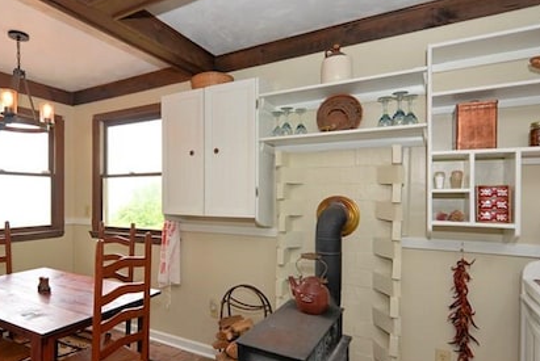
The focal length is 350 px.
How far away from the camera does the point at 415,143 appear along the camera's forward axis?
2344 mm

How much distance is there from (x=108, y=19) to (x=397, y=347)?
2.52 meters

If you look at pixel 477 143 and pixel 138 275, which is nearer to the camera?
pixel 477 143

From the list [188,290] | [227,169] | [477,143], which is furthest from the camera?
[188,290]

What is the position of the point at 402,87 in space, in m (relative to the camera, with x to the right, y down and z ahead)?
(0.78, -0.56, 2.34)

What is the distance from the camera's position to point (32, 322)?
1.55 meters

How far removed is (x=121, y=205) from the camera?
3462mm

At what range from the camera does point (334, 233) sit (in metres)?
2.19

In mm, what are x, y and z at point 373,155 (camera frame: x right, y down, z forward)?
(643, -155, 2435)

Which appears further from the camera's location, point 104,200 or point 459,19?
point 104,200

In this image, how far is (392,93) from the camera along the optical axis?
2.41 meters

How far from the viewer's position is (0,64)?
2862 mm

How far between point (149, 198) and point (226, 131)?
1.26m

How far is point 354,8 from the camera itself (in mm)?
2360

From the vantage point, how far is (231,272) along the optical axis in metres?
2.86

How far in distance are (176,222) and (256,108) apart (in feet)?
4.20

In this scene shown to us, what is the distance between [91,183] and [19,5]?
1.97 m

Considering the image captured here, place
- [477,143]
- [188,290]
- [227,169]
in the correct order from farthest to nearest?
[188,290]
[227,169]
[477,143]

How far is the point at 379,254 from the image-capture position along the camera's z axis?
236 cm

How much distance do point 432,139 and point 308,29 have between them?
1129mm

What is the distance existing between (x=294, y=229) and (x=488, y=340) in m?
1.26

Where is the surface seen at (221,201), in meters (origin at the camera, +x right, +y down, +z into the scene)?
(-0.38, 0.16, 2.58)

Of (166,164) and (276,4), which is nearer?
(276,4)
